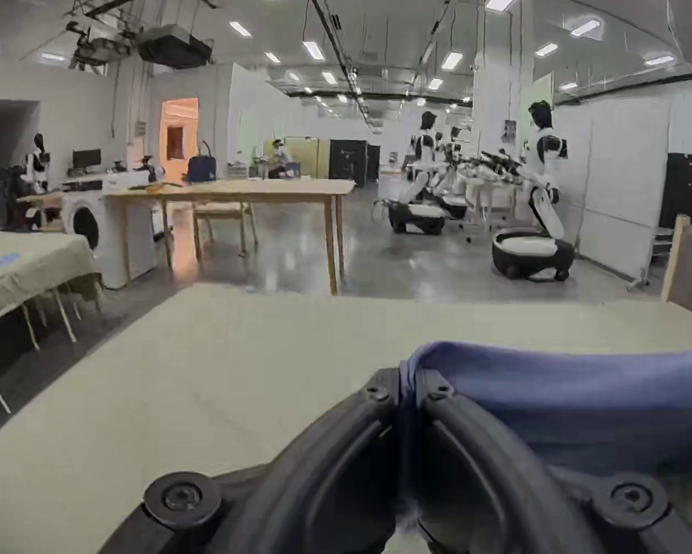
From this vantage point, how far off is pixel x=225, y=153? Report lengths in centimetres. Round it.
It's roughly 618 cm from the lens.

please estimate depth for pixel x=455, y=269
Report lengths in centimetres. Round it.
267 cm.

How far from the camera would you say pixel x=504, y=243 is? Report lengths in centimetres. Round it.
237 cm.

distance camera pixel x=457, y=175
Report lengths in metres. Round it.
That's 4.61 m.

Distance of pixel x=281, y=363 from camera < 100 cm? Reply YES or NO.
YES.

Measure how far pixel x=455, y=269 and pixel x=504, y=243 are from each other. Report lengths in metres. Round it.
That's roughly 0.51 m.

